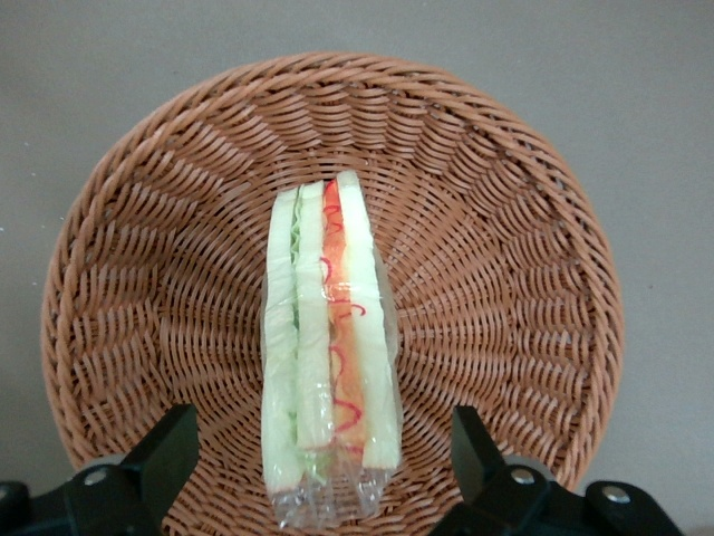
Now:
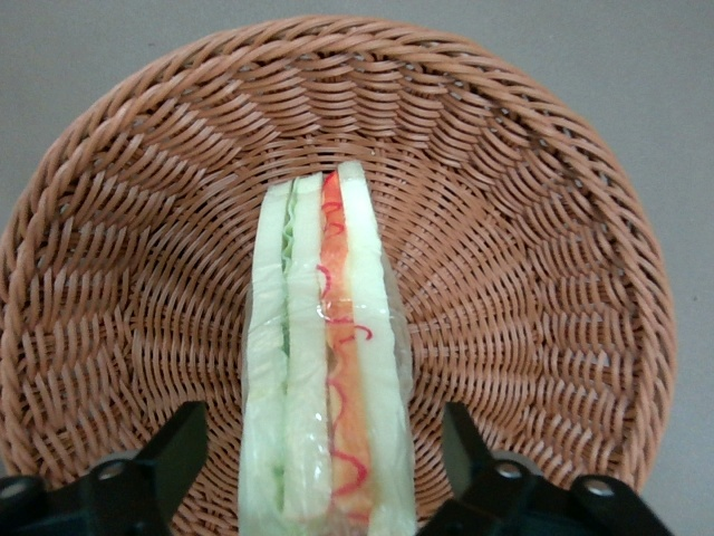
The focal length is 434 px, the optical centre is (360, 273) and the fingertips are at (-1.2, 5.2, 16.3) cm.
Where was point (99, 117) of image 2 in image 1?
[139, 137]
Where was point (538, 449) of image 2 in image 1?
[513, 419]
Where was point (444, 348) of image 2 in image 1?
[430, 331]
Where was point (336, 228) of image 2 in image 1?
[335, 227]
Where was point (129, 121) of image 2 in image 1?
[164, 140]
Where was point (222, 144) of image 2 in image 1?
[238, 157]
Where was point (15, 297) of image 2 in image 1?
[68, 287]
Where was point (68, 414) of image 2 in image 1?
[109, 389]
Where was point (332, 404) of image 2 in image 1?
[334, 365]
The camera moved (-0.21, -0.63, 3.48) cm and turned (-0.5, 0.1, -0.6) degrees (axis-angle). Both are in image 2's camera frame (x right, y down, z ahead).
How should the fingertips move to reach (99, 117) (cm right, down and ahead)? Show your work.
Same point in image 1: (139, 137)
Lens distortion: small
Corrected for the turn = (139, 137) rotated by (0.5, -0.1, 0.6) degrees = (139, 130)
Parallax in x = 139 - 99 = 40 px
Pixels from centre = 139 - 360 = -221 px
Depth = (focal length * move right - pixels from centre * move ahead) / parallax = (434 * (-0.21) - (-221) * 3.48) / 40 = (-91.14 - (-769.08)) / 40 = 677.94 / 40 = 16.9 cm
Right of the camera = (x - centre x) * depth / focal length = (99 - 360) * 16.9 / 434 = -10.2 cm
Down from the camera = (y - centre y) * depth / focal length = (117 - 273) * 16.9 / 434 = -6.1 cm
Offset = (right, down, depth) - fingertips = (-10.2, -6.1, 16.9) - (-1.2, 5.2, 16.3) = (-9.0, -11.3, 0.6) cm
Between the fingers? no
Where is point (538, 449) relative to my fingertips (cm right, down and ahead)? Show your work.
Same point in image 1: (513, 419)
Lens distortion: small
Corrected for the turn = (513, 419) rotated by (0.5, -0.1, 0.6) degrees = (510, 416)
Parallax in y = 416 - 449 = -33 px
Pixels from centre = 416 - 273 = 143 px
Depth = (focal length * move down - pixels from centre * move ahead) / parallax = (434 * (-0.63) - 143 * 3.48) / (-33) = (-273.42 - 497.64) / (-33) = -771.06 / (-33) = 23.4 cm
Right of the camera = (x - centre x) * depth / focal length = (538 - 360) * 23.4 / 434 = 9.6 cm
Down from the camera = (y - centre y) * depth / focal length = (449 - 273) * 23.4 / 434 = 9.5 cm
Offset = (right, down, depth) - fingertips = (9.6, 9.5, 23.4) - (-1.2, 5.2, 16.3) = (10.8, 4.3, 7.1) cm
Between the fingers? no
